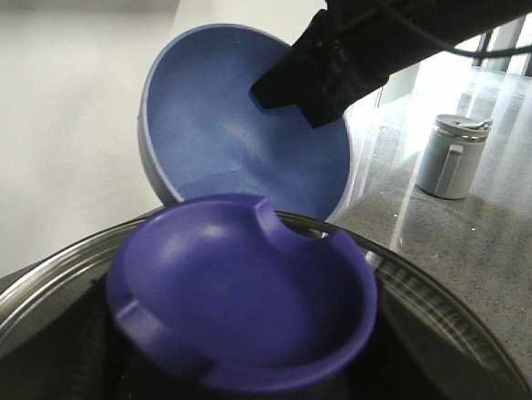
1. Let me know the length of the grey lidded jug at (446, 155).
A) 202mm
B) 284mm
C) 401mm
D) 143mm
D)
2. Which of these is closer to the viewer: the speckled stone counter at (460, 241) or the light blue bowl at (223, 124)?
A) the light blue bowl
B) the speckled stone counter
A)
